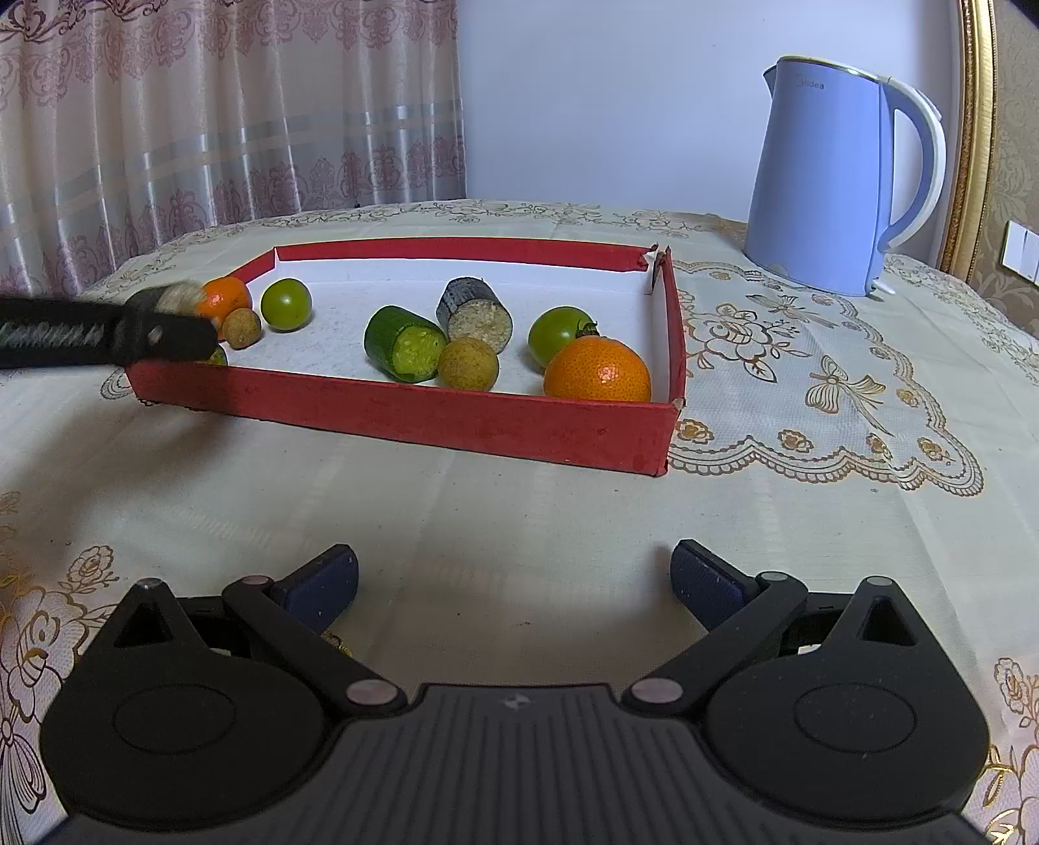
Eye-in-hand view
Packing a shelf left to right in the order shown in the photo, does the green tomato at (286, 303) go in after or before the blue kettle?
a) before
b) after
a) before
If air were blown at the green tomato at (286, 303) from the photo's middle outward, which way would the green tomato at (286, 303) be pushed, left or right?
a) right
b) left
b) left
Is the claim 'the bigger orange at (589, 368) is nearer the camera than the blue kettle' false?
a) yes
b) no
b) no
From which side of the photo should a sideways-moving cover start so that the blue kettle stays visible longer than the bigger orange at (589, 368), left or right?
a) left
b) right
a) left
